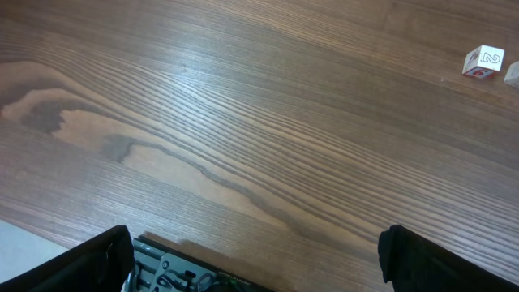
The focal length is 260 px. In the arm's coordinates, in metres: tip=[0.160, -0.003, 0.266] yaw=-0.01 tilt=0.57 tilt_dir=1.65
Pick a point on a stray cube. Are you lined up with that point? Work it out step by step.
Stray cube: at (483, 60)
Going straight down, the gripper lands at: (271, 193)
Offset right in the picture ≈ 0.281 m
Offset up in the picture ≈ 0.178 m
Picture right, in the arm's axes = (cos(yaw), sin(yaw)) = (cos(-0.01), sin(-0.01)) = (1.000, -0.010)
Picture up, in the arm's axes = (-sin(yaw), cos(yaw)) = (0.010, 1.000)
Move = offset right × picture right + offset up × picture up = 0.281 × (1.000, -0.010) + 0.178 × (0.010, 1.000) = (0.283, 0.175) m
New position = tip + move = (0.160, -0.003) + (0.283, 0.175) = (0.443, 0.172) m
Length of the move = √(0.283² + 0.175²) = 0.333 m
Lined up (within 0.02 m)? 0.333 ≥ 0.02, so no
